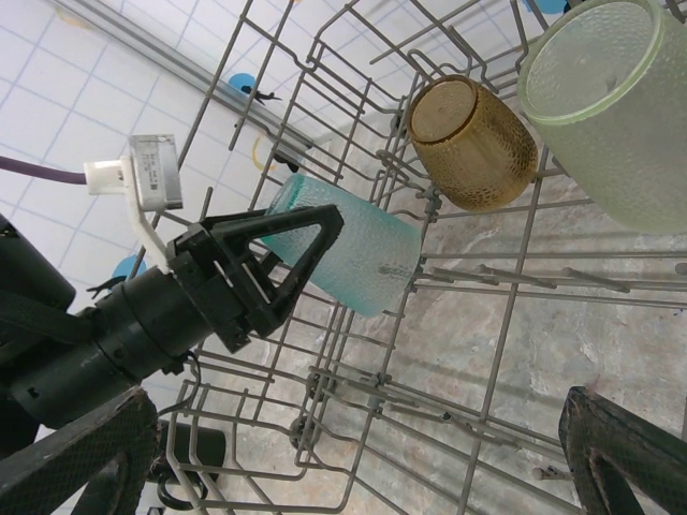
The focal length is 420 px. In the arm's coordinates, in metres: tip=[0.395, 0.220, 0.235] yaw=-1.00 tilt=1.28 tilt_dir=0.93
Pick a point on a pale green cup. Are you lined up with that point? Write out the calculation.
Pale green cup: at (613, 106)
Going straight down, the gripper lands: right of the picture
Gap right in the picture: about 0.067 m (as if seen from straight overhead; perspective puts the point's pixel left of the landing spot)
Gap up in the picture: about 0.114 m
Picture right, in the arm's axes = (cos(yaw), sin(yaw)) = (cos(-1.00), sin(-1.00)) = (0.540, -0.841)
Picture up, in the arm's axes = (-sin(yaw), cos(yaw)) = (0.841, 0.540)
Move = gap right * picture right + gap up * picture up = 0.067 * (0.540, -0.841) + 0.114 * (0.841, 0.540) = (0.132, 0.005) m
Goal = tip + move = (0.395, 0.220) + (0.132, 0.005) = (0.527, 0.225) m
Distance to move = sqrt(0.132^2 + 0.005^2) = 0.132 m
Lined up (within 0.02 m)? 0.132 >= 0.02, so no
